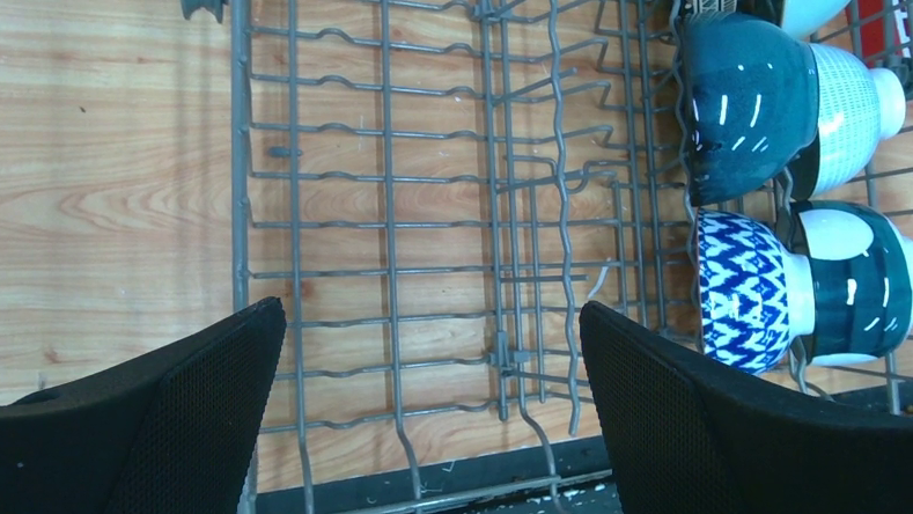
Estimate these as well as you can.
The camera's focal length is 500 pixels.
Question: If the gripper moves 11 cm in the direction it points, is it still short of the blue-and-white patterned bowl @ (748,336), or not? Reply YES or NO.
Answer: NO

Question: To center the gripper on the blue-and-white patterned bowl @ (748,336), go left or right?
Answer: Pretty sure it's right.

